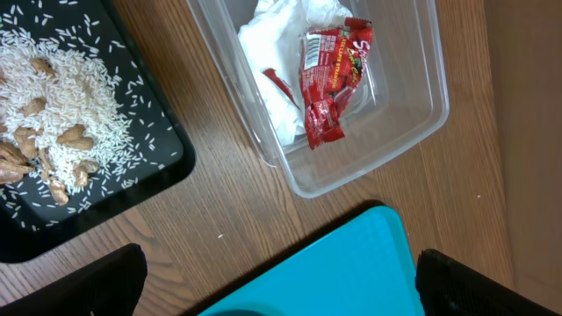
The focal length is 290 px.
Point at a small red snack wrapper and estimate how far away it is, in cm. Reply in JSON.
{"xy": [336, 47], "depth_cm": 26.7}
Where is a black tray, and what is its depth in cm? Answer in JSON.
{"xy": [59, 224], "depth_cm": 27.5}
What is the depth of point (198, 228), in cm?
32.9
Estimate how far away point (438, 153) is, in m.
0.442
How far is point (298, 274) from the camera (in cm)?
39.2
